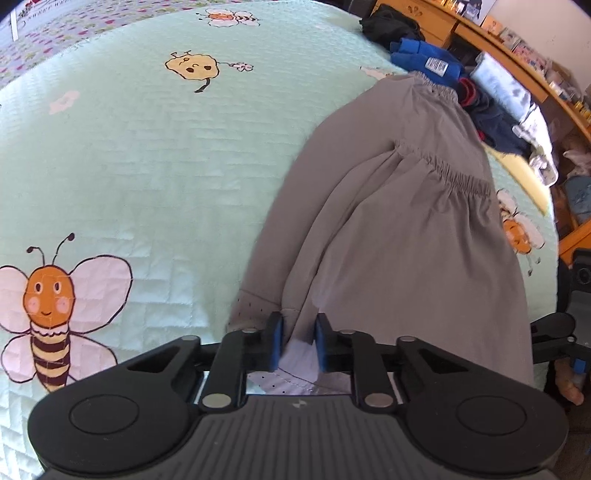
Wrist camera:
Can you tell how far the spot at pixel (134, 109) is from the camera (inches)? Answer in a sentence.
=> The spot at pixel (134, 109) lies at roughly 8.9 inches from the camera.
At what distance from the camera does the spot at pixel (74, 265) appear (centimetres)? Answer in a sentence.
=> The spot at pixel (74, 265) is at a depth of 14.5 centimetres.
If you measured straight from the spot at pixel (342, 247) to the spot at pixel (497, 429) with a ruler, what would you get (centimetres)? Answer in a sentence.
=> As the crow flies, the spot at pixel (342, 247) to the spot at pixel (497, 429) is 14.3 centimetres.
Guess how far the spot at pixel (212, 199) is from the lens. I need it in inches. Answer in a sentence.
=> The camera sees the spot at pixel (212, 199) at a depth of 7.8 inches.
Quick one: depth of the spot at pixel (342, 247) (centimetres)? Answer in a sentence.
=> From the viewpoint of this photo, the spot at pixel (342, 247) is 17.5 centimetres away.
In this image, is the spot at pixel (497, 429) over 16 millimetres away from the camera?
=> yes
